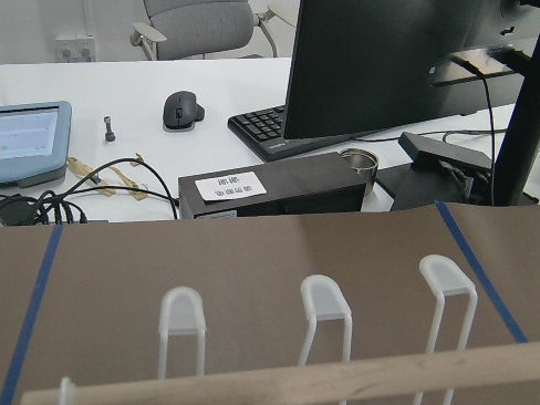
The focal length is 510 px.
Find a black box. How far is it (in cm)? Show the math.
Pixel: (311, 184)
Edges: (180, 191), (363, 180)
Size in pixels = √((363 − 180)² + (191 − 180)²) = 183 px
Actual size ≈ 23.3 cm
Depth = focal length × actual size ÷ size in pixels = 510 × 23.3 ÷ 183 = 64.9 cm
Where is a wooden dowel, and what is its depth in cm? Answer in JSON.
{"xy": [253, 391], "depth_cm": 18.0}
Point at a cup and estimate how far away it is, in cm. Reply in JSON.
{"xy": [364, 162], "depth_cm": 73.1}
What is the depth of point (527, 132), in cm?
58.6
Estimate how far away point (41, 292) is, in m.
0.449
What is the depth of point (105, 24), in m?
2.333
